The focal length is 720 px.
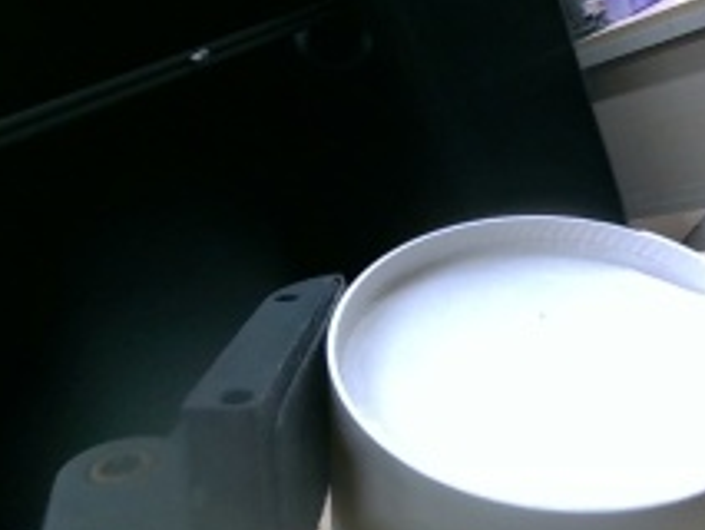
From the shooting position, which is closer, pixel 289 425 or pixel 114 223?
pixel 289 425

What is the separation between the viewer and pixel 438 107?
1.409m

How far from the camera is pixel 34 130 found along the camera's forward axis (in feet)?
3.649

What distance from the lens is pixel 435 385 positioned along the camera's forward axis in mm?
84

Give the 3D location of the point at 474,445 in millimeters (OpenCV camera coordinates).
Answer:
(13, 19, 76)

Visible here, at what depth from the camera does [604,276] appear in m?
0.102

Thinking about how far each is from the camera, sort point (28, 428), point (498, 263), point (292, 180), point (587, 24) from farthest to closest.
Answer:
point (587, 24)
point (292, 180)
point (28, 428)
point (498, 263)

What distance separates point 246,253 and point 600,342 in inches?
47.72

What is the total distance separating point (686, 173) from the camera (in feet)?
5.400

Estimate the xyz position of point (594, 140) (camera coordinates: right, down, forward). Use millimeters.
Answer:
(488, -252, 1403)

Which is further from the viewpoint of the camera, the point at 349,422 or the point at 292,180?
the point at 292,180

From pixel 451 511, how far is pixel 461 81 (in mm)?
1381

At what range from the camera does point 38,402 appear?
1.108 m

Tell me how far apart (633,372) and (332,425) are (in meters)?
0.036

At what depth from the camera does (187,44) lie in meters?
1.258

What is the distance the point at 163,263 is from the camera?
1204mm

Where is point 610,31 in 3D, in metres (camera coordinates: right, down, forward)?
(0.586, -0.533, 1.573)

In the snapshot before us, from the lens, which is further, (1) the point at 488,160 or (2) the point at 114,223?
(1) the point at 488,160

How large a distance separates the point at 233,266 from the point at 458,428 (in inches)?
47.29

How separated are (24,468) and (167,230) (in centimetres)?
39.8

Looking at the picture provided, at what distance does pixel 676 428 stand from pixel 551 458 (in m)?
0.015

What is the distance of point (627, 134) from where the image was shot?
5.580 feet

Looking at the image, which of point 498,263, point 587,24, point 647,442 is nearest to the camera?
point 647,442
